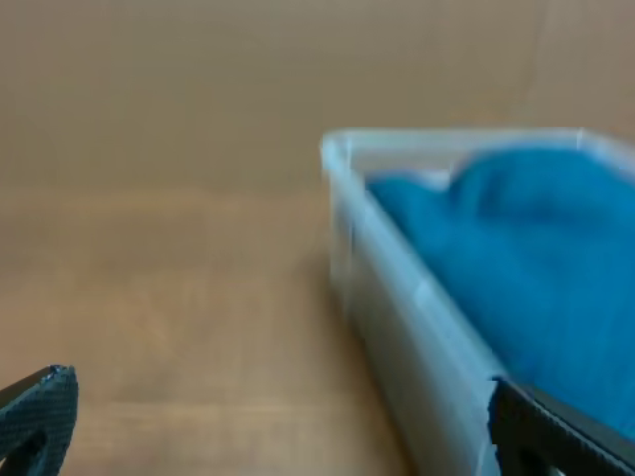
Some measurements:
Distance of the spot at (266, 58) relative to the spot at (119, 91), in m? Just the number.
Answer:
0.192
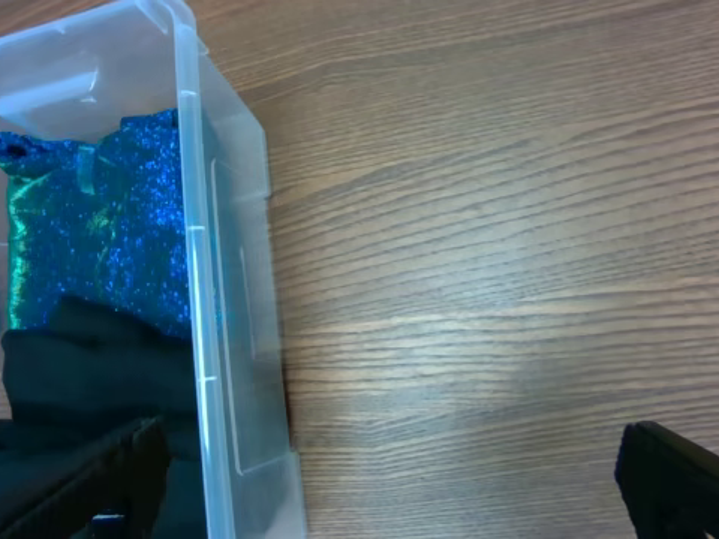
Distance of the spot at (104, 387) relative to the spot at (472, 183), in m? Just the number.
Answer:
0.306
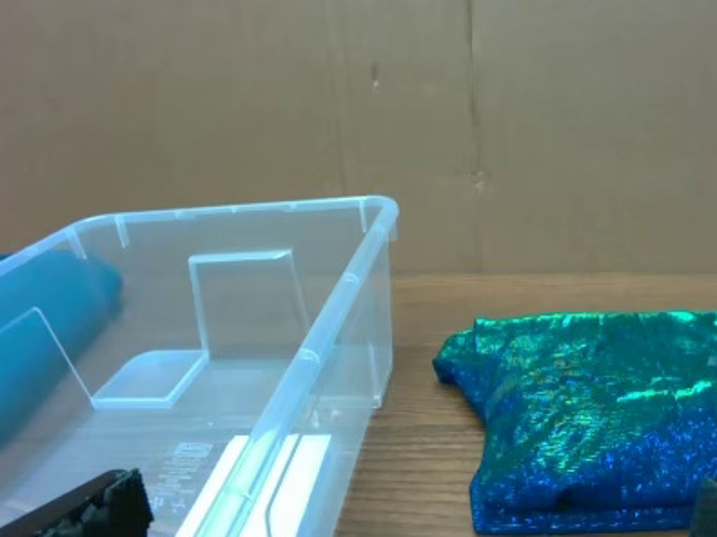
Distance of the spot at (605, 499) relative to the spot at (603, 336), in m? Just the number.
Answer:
0.143
